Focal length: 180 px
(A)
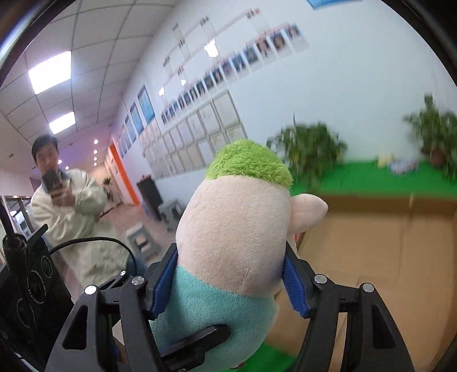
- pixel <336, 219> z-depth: 0.495 meters.
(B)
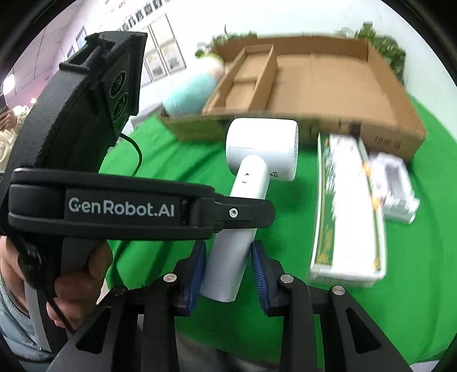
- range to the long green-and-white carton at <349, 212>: 0.122 meters.
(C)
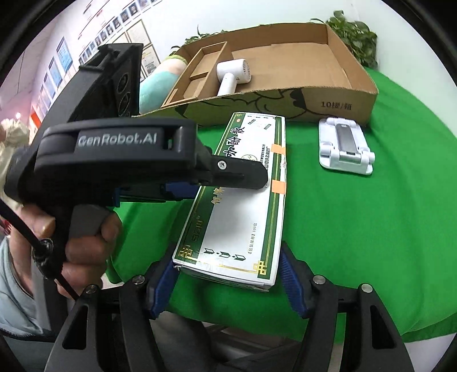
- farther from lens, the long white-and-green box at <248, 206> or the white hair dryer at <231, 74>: The white hair dryer.
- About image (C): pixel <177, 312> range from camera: 0.129 meters.
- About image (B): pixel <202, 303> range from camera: 0.154 meters.
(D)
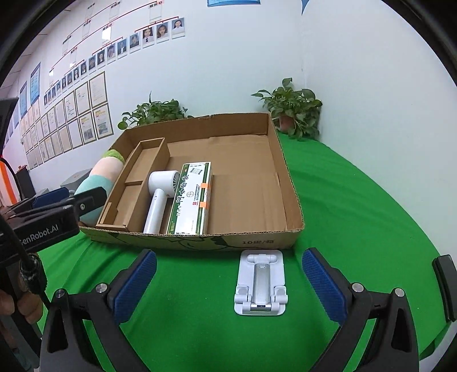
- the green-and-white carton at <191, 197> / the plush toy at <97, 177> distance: 0.215 meters.
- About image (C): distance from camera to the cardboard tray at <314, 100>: 0.187 meters.
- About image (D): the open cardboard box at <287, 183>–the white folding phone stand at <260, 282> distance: 0.172 meters.
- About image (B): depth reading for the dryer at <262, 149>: 0.138 meters.
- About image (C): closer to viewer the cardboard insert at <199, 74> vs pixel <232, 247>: Pixel <232, 247>.
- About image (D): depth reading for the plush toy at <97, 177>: 0.290 meters.
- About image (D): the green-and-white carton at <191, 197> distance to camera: 0.313 meters.
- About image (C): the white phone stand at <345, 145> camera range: 0.151 meters.
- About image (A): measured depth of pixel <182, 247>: 0.103 meters.
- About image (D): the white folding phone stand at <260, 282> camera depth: 0.207 meters.
